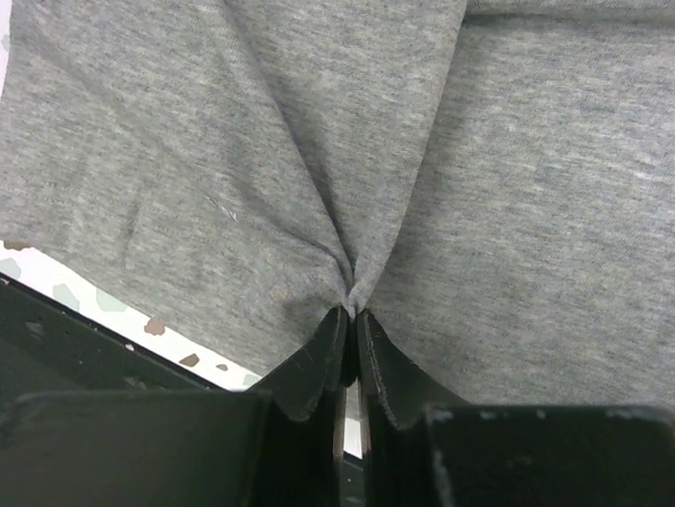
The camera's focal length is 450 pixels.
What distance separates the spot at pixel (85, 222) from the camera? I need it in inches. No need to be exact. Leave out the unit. 7
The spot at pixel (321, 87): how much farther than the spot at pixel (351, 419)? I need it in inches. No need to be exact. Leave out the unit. 2
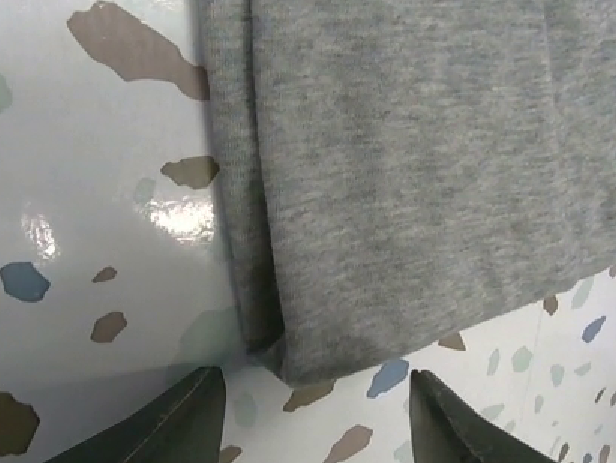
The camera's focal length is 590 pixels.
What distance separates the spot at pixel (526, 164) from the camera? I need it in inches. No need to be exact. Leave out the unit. 7
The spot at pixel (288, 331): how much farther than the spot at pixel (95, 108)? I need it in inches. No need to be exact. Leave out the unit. 1
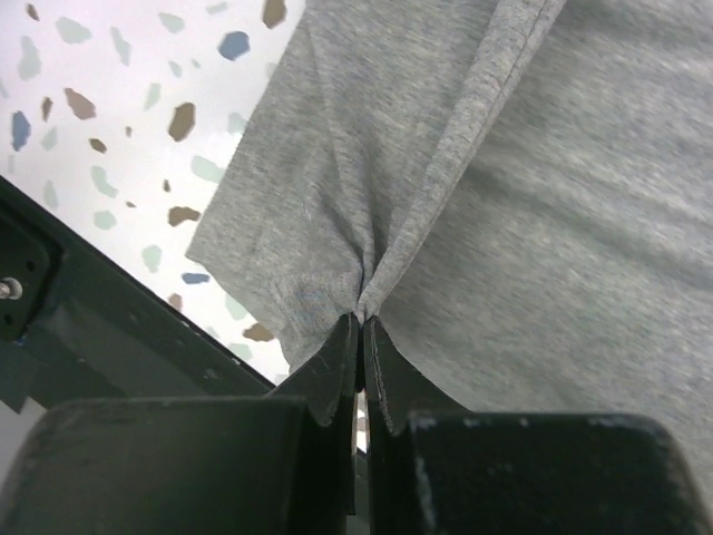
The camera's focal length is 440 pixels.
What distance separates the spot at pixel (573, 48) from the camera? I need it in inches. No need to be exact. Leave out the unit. 7
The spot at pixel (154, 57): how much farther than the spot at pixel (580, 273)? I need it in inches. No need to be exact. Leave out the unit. 1
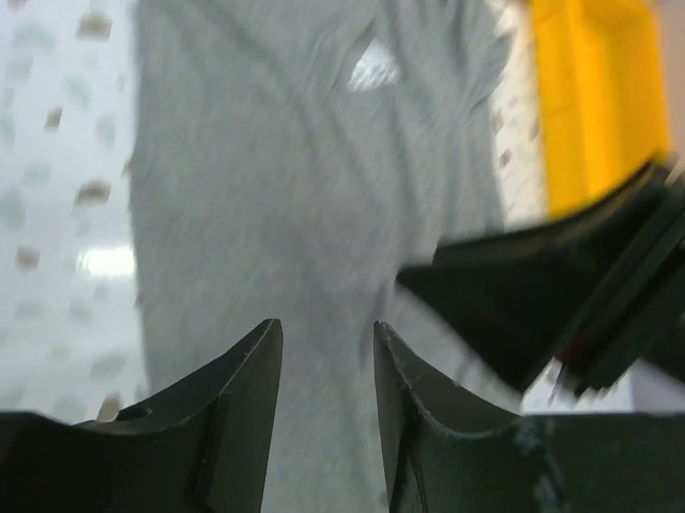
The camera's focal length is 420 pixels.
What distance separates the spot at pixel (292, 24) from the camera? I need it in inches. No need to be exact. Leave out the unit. 12
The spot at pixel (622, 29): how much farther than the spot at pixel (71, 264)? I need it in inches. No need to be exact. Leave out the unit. 16
